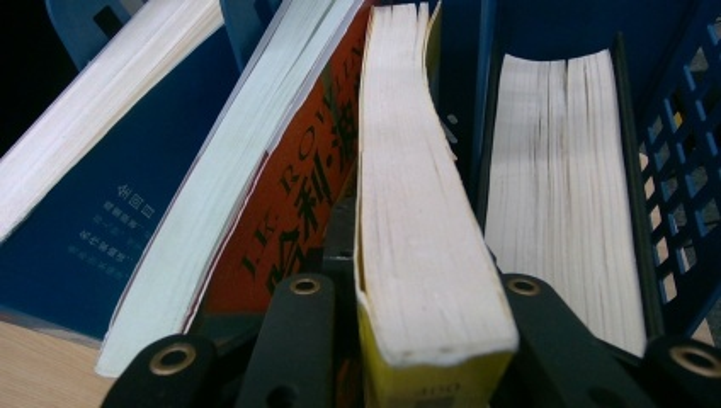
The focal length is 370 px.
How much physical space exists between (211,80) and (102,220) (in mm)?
69

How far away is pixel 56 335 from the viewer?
0.431 feet

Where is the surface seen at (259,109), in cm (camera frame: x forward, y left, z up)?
(10.9, 2.9, 2.8)

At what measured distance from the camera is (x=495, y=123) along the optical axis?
0.136m

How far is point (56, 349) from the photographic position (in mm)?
368

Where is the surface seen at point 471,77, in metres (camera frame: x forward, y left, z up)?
(0.213, -0.066, 0.074)

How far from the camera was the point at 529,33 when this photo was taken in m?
0.181

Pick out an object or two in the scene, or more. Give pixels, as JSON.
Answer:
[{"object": "yellow book", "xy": [420, 228]}, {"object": "orange-covered book", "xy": [293, 199]}]

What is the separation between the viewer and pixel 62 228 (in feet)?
0.376

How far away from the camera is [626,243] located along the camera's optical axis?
97 mm

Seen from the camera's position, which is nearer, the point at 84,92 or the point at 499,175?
the point at 499,175

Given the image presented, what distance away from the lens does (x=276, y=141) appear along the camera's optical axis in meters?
0.100

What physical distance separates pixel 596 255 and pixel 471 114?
15.4 cm

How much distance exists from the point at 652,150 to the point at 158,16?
0.246 meters

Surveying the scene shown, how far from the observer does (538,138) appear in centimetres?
12.8

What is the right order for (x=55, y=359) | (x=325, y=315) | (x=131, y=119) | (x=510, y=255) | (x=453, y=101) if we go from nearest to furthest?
(x=325, y=315)
(x=510, y=255)
(x=131, y=119)
(x=453, y=101)
(x=55, y=359)

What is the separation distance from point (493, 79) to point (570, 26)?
6.8 cm

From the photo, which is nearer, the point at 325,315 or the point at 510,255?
the point at 325,315
